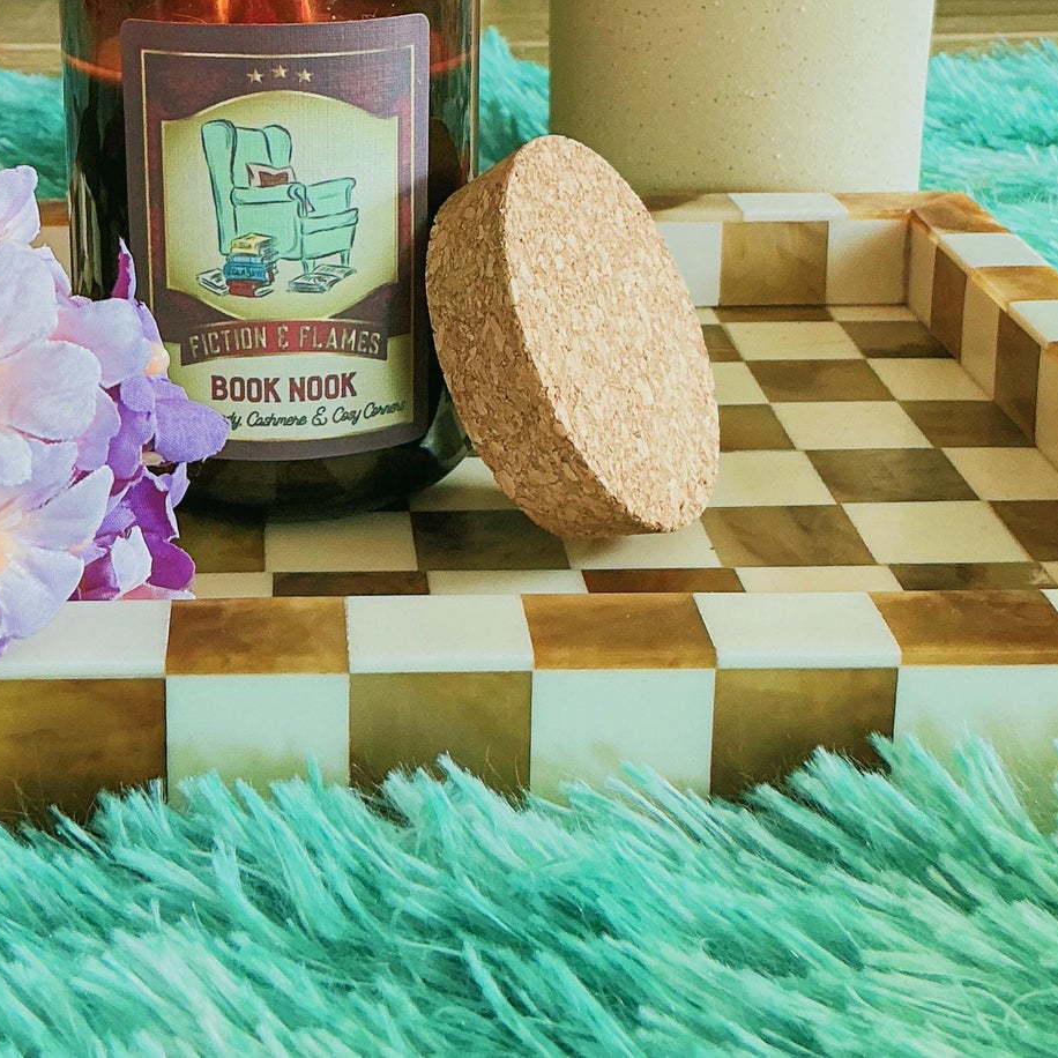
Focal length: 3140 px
From the look of it, the amber glass candle jar is 546mm from the camera.
Along the camera's viewing axis, the candle label is 549mm out.
The distance from the camera to the round cork disc is 540mm.
From the look of it, pixel [351, 47] is 546mm from the camera.
